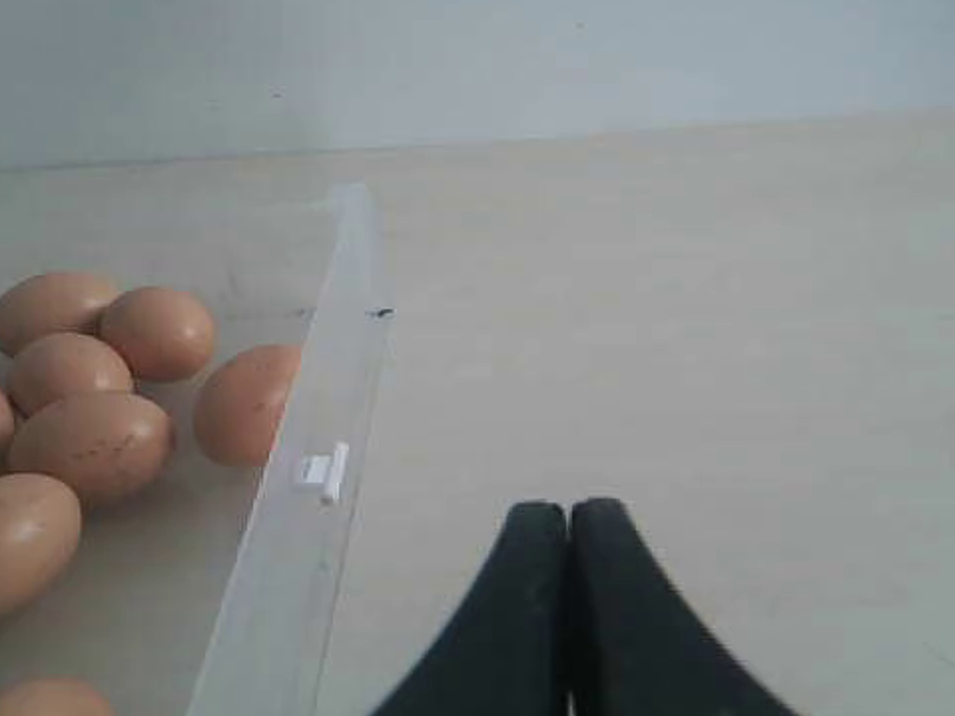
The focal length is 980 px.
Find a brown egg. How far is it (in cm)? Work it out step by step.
Position in the image: (244, 397)
Endpoints: (220, 463), (259, 348)
Size in pixels = √((259 − 220)² + (463 − 348)²) = 121 px
Real size ≈ 4.7 cm
Depth = focal length × real size ÷ size in pixels = 980 × 4.7 ÷ 121 = 38.1 cm
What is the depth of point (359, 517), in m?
0.380
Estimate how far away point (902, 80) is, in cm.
70.5
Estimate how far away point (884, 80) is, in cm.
70.4
